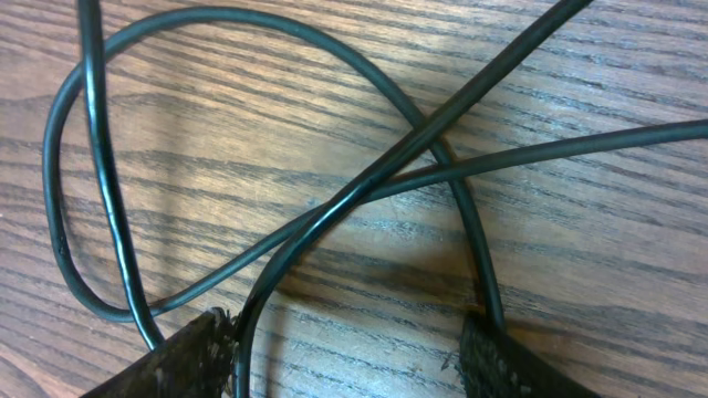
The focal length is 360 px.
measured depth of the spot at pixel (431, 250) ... 3.9 in
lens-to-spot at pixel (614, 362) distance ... 3.5 in
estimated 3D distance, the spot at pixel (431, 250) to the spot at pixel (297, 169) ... 1.8 in
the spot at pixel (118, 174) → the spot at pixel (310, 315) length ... 3.3 in
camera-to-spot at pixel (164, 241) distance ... 4.9 in
